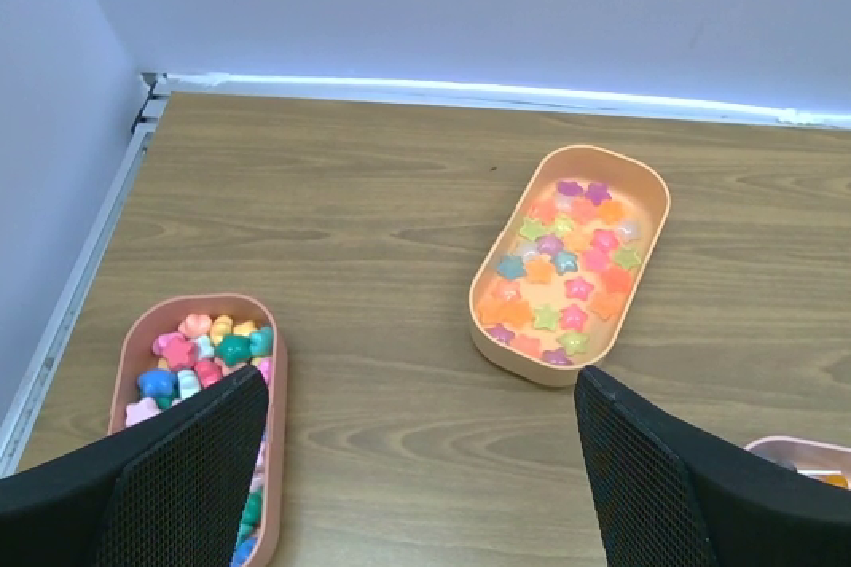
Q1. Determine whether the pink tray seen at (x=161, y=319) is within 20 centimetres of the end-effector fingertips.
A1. Nope.

